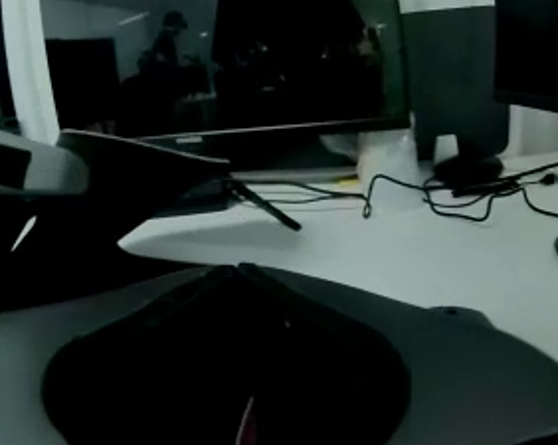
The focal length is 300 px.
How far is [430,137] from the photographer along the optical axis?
45.4 centimetres

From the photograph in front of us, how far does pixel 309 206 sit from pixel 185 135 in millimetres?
212

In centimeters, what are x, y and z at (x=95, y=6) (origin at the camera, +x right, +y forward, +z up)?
(-29.8, 34.1, 33.5)

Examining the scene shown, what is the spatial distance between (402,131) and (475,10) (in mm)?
234

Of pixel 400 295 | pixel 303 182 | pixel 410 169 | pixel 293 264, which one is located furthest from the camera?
pixel 303 182

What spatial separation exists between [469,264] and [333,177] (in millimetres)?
263

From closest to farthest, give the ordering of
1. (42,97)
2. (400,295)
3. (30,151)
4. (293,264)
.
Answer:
(30,151) → (400,295) → (293,264) → (42,97)

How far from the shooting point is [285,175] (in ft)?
1.711

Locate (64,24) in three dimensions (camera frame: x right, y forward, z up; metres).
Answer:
(-0.384, 0.366, 0.330)

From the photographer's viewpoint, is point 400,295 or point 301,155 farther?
point 301,155

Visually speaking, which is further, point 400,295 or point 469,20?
point 469,20

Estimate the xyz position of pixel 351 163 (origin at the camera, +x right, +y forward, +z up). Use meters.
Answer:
(0.121, 0.493, 0.094)

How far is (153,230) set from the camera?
41.2cm

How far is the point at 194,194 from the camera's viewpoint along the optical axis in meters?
0.447

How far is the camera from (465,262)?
0.283m

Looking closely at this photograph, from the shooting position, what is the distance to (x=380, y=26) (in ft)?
0.967

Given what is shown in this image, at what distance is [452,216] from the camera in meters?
0.355

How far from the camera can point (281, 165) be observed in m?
0.519

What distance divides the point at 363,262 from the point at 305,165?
0.803ft

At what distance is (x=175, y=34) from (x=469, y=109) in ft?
1.535

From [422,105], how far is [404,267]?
0.279 meters

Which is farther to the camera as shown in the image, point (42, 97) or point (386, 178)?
point (42, 97)

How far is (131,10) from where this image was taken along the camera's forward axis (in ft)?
1.104
